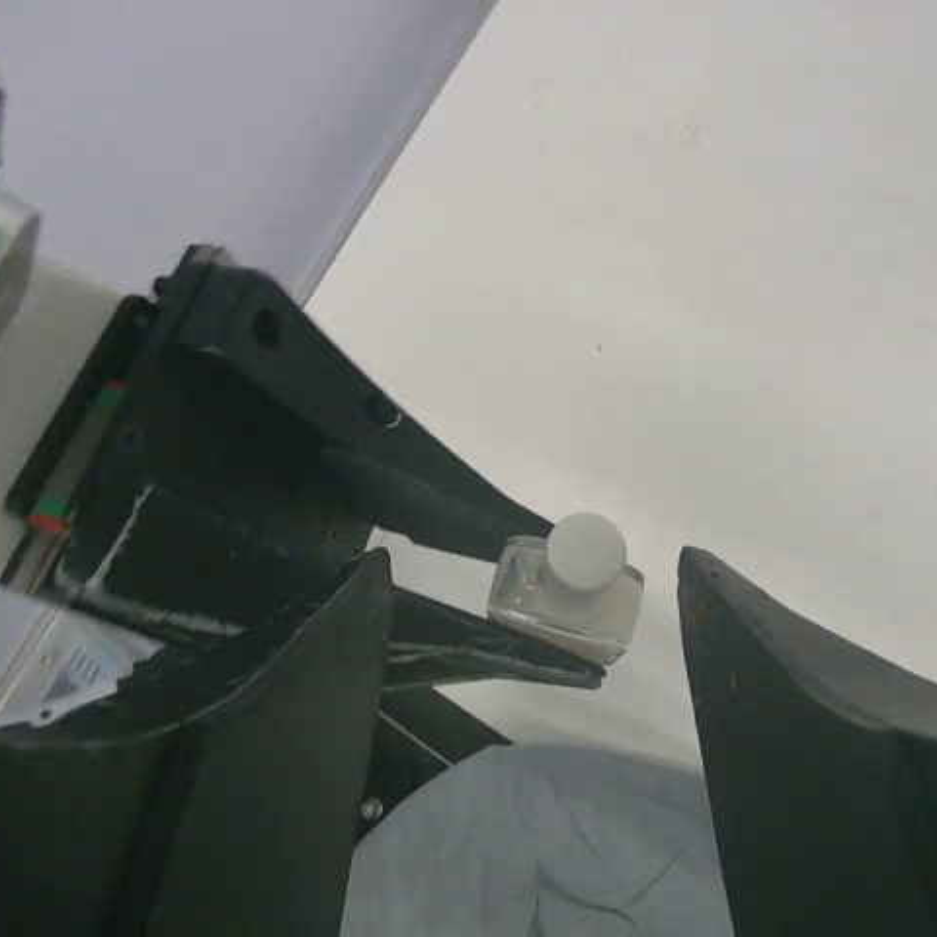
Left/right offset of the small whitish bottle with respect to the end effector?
Close to 0.7 cm to the right.
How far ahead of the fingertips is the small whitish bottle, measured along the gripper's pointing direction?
The small whitish bottle is 1.0 cm ahead.
